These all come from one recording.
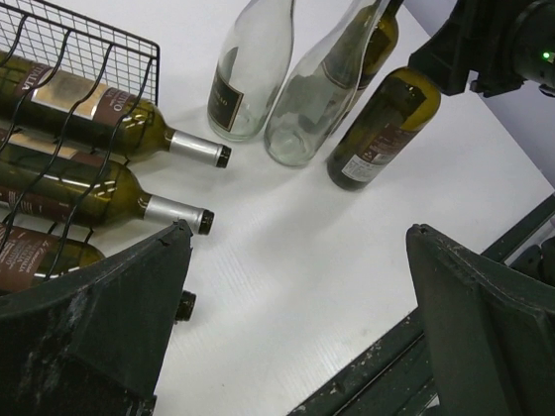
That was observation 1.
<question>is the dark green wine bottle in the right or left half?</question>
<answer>right</answer>
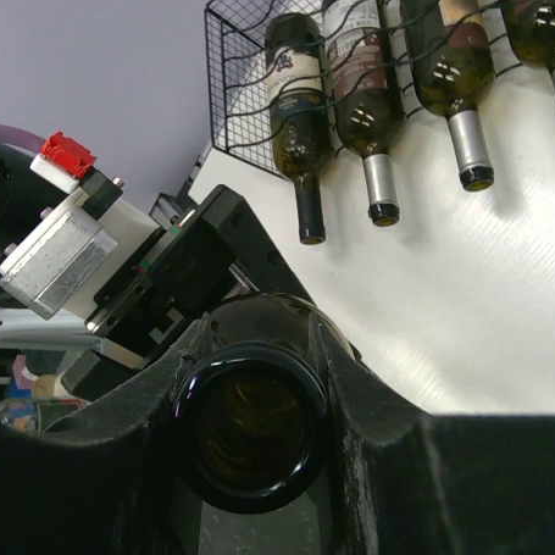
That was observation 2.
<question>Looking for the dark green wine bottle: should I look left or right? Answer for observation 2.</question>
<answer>right</answer>
